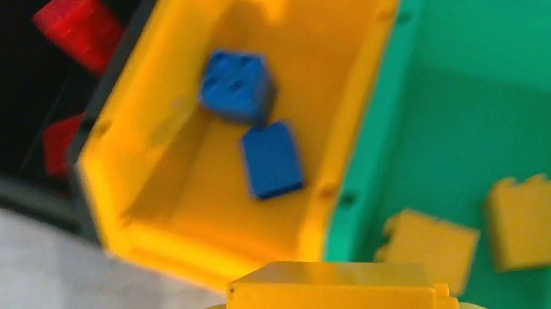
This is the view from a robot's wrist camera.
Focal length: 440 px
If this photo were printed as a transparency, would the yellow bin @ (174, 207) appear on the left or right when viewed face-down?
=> Right.
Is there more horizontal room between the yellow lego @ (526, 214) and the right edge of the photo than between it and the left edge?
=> No.
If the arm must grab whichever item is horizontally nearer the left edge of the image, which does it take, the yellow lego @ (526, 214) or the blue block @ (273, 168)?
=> The blue block.
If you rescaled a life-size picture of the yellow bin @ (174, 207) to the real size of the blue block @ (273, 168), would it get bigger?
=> No.
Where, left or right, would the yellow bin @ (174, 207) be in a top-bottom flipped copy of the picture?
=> Left.
